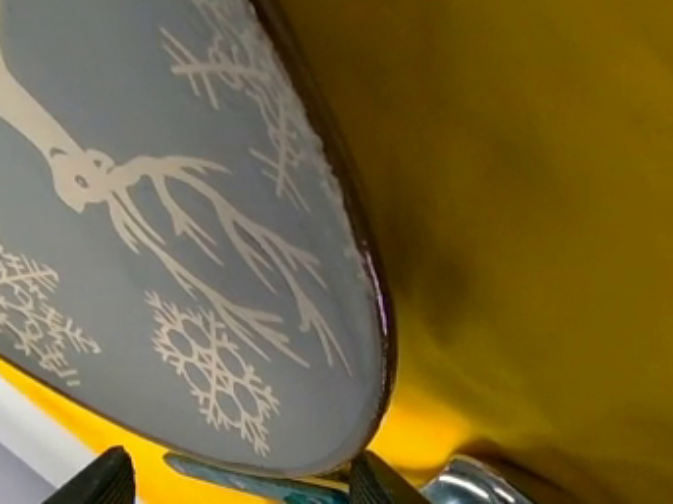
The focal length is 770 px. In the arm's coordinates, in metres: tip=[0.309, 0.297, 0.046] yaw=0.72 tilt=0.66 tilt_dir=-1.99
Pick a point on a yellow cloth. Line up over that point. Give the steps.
Yellow cloth: pixel (599, 97)
Spot straight below the gripper: (277, 402)
Error right in the image ≈ 0.026 m
Error up in the image ≈ 0.086 m
Image right, in the arm's axes = (cos(yaw), sin(yaw)) = (cos(0.72), sin(0.72)) = (0.752, 0.659)
Image up, in the arm's axes = (-sin(yaw), cos(yaw)) = (-0.659, 0.752)
Move = error right × image right + error up × image up = 0.026 × (0.752, 0.659) + 0.086 × (-0.659, 0.752) = (-0.037, 0.082) m
New position = tip + move = (0.309, 0.297) + (-0.037, 0.082) = (0.272, 0.379) m
Length of the move = √((-0.037)² + 0.082²) = 0.090 m
Lined up before moving (within 0.02 m)? 0.090 ≥ 0.02, so no
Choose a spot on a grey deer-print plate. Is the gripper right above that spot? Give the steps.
Grey deer-print plate: pixel (28, 97)
Spot straight below the gripper: (277, 402)
Error right in the image ≈ -0.057 m
Error up in the image ≈ 0.044 m
Image right, in the arm's axes = (cos(yaw), sin(yaw)) = (cos(0.72), sin(0.72)) = (0.752, 0.659)
Image up, in the arm's axes = (-sin(yaw), cos(yaw)) = (-0.659, 0.752)
Move = error right × image right + error up × image up = -0.057 × (0.752, 0.659) + 0.044 × (-0.659, 0.752) = (-0.072, -0.004) m
New position = tip + move = (0.309, 0.297) + (-0.072, -0.004) = (0.237, 0.293) m
Length of the move = √((-0.072)² + (-0.004)²) = 0.072 m
Lined up (within 0.02 m)? 0.072 ≥ 0.02, so no
